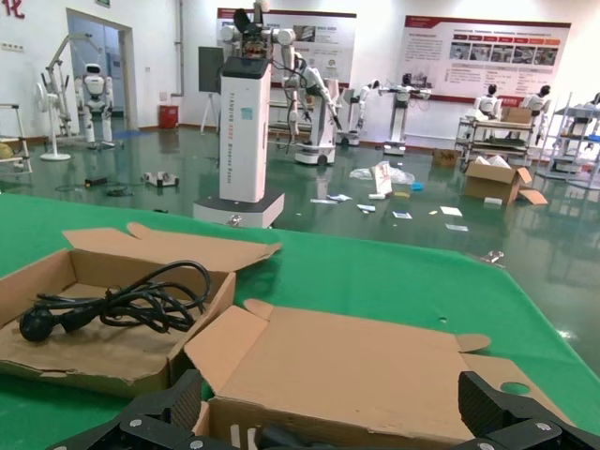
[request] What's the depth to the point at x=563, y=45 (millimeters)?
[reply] 6069 millimeters
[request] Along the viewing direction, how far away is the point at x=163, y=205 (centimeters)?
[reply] 341.8 centimeters
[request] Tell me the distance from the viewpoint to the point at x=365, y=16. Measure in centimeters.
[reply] 652.3 centimeters
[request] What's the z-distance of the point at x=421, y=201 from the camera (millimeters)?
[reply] 4182 millimeters
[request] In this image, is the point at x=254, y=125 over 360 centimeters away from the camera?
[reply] no
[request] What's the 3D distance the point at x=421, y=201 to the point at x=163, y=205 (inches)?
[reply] 108.6 inches
